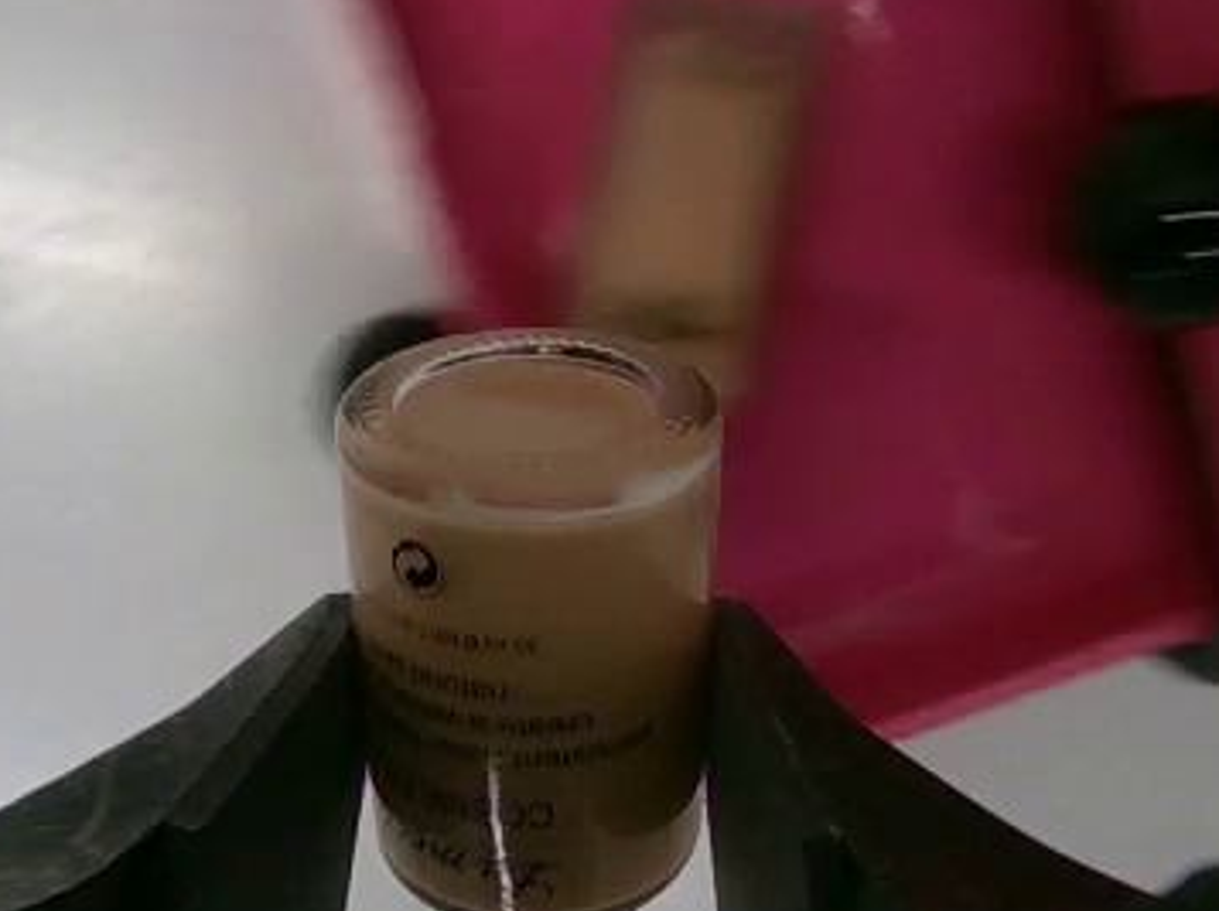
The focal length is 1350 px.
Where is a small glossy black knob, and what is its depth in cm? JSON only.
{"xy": [1189, 216], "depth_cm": 17.1}
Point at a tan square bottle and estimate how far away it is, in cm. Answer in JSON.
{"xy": [530, 472], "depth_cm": 11.6}
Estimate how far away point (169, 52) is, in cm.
23.2
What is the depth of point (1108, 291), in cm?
18.3
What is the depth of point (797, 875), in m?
0.075
